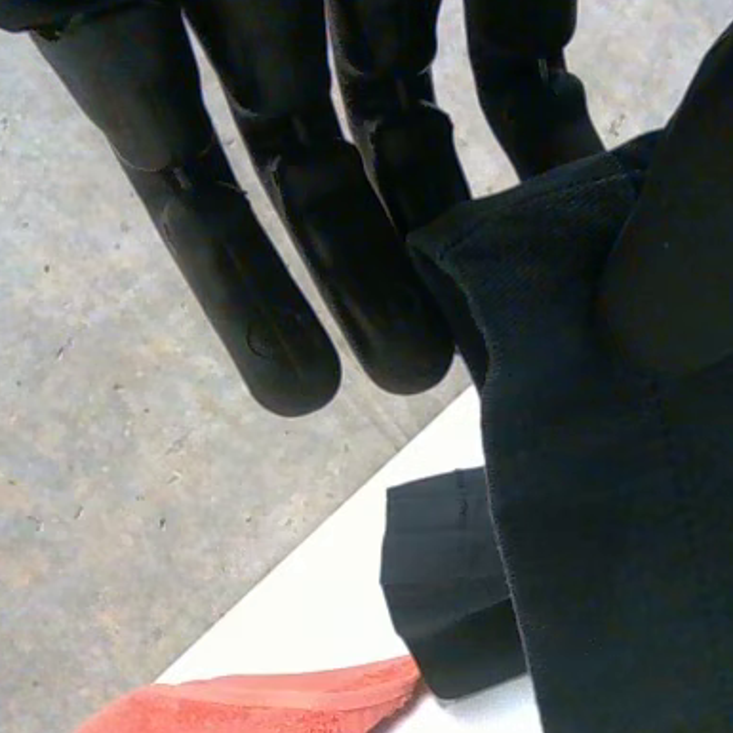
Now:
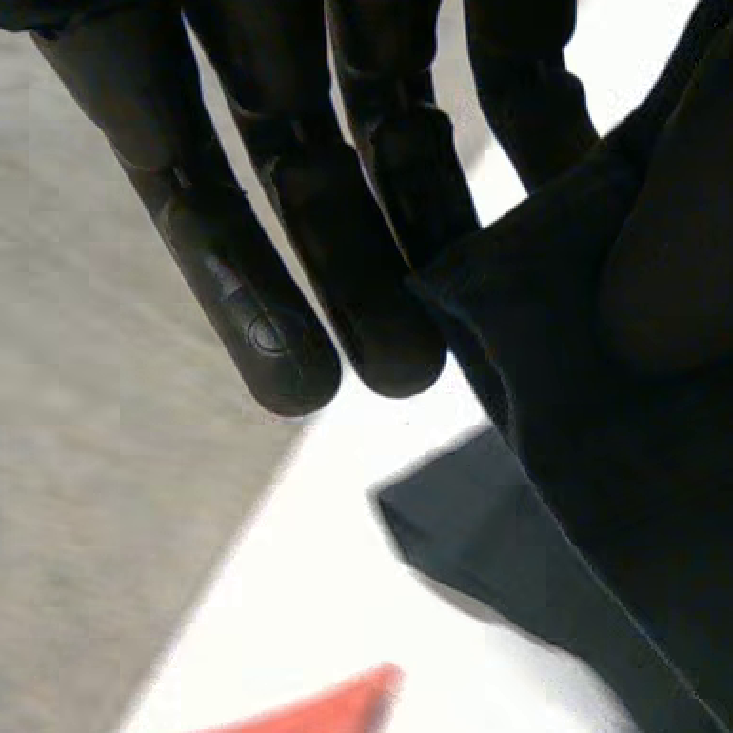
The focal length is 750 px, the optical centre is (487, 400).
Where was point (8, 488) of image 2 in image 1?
[146, 428]
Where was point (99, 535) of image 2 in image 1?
[206, 491]
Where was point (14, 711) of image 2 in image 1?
[93, 621]
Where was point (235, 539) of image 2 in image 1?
[315, 528]
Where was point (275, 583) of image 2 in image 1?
[347, 570]
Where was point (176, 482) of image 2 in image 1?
[281, 463]
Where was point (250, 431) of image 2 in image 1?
[355, 436]
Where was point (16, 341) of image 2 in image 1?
[189, 308]
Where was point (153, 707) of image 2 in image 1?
[208, 654]
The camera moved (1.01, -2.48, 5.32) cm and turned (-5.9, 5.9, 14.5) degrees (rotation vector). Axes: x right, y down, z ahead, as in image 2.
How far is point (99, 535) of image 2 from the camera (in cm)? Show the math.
Match in image 1: (206, 491)
Lens distortion: small
With the camera's turn undone = (206, 491) rotated by (5.9, -5.9, -14.5) degrees = (143, 496)
Parallax in x = 143 − 99 = 44 px
Pixels from centre = 143 − 487 = -344 px
Depth = (focal length × move right − pixels from centre × move ahead) ÷ parallax = (750 × 1.01 − (-344) × 5.32) ÷ 44 = (757.5 − (-1830.08)) ÷ 44 = 2587.58 ÷ 44 = 58.8 cm
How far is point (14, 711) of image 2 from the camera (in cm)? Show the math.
Match in image 1: (93, 621)
Lens distortion: small
With the camera's turn undone = (93, 621) rotated by (5.9, -5.9, -14.5) degrees = (66, 653)
Parallax in y = 653 − 711 = -58 px
Pixels from centre = 653 − 400 = 253 px
Depth = (focal length × move down − pixels from centre × move ahead) ÷ parallax = (750 × (-2.48) − 253 × 5.32) ÷ (-58) = (-1860 − 1345.96) ÷ (-58) = -3205.96 ÷ (-58) = 55.3 cm
